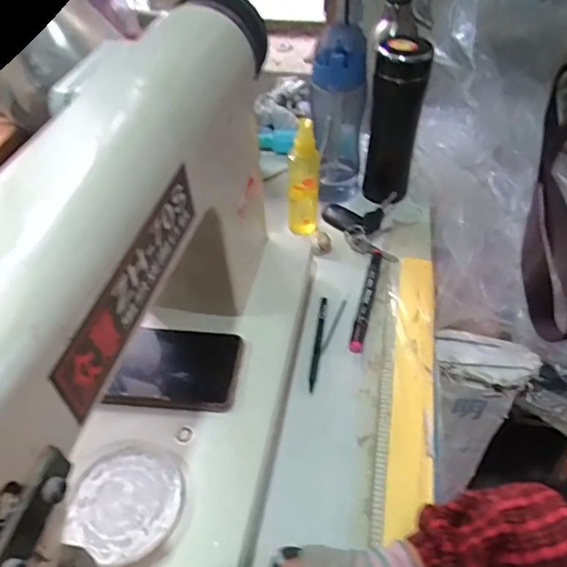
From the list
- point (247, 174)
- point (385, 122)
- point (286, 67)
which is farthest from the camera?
point (286, 67)

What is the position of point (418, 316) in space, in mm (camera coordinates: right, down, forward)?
(153, 37, 571)

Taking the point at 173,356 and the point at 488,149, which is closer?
the point at 173,356

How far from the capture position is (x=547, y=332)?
604 mm

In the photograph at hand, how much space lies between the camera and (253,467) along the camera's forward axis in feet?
1.32

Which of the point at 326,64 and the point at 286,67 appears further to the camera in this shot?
the point at 286,67

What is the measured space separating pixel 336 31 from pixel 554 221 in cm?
35.5

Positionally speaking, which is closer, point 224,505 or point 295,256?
point 224,505

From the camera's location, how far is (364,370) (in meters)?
0.53

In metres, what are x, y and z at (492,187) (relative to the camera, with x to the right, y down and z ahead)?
(0.278, -0.128, 0.669)

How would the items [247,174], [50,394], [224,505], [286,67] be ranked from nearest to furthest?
[50,394] → [224,505] → [247,174] → [286,67]

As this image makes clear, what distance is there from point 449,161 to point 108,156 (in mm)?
516

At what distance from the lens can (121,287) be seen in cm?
26.7

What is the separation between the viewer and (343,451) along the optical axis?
46.6 cm

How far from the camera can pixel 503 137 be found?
0.69 m

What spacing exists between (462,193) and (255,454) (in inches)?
17.44

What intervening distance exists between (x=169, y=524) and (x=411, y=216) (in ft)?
1.64

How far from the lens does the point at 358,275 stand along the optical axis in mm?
615

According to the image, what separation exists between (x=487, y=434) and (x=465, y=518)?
34.3cm

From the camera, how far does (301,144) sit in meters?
0.59

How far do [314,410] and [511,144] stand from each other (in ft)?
1.55

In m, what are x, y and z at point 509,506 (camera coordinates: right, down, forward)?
(0.148, 0.146, 0.330)

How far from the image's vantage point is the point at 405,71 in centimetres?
59.2
